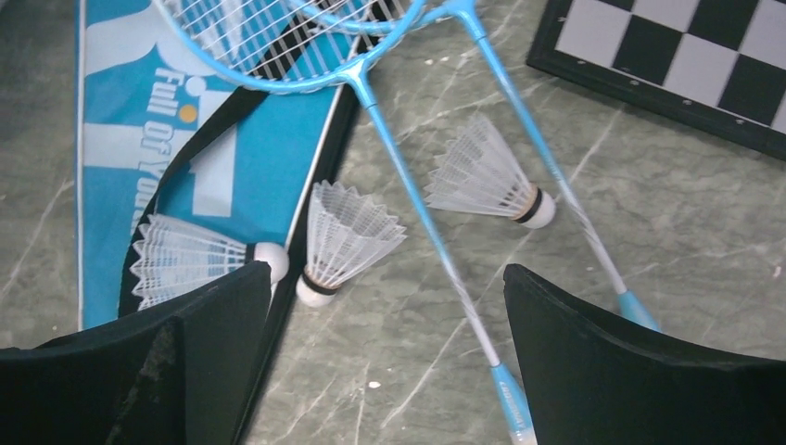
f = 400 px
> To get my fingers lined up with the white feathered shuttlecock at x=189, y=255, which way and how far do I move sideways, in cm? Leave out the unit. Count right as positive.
-11.5
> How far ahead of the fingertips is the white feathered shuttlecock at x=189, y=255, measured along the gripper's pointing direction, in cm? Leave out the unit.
5.0
